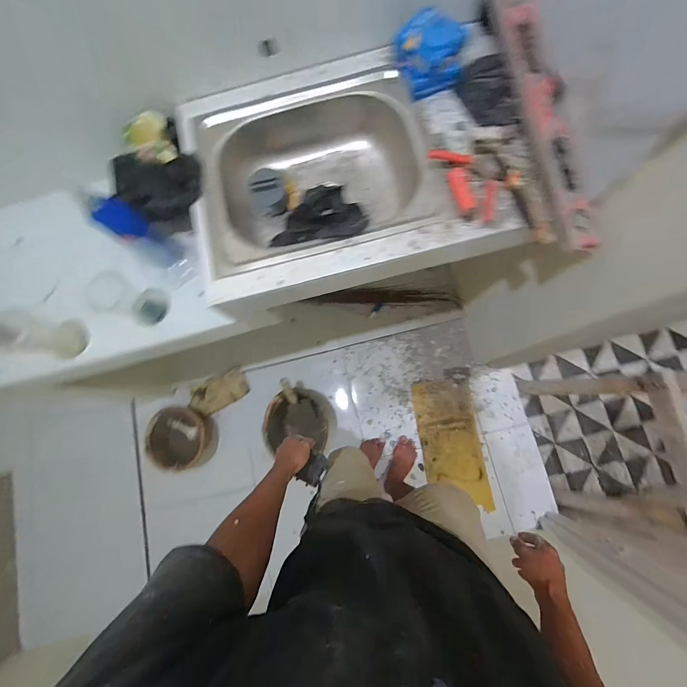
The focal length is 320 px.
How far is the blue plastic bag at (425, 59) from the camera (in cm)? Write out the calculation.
Endpoints: (429, 7), (429, 96)
Actual size ≈ 18.1 cm
Size in pixels = 96 − 7 = 89 px
Depth = focal length × actual size / size in pixels = 320 × 18.1 / 89 = 65.1 cm
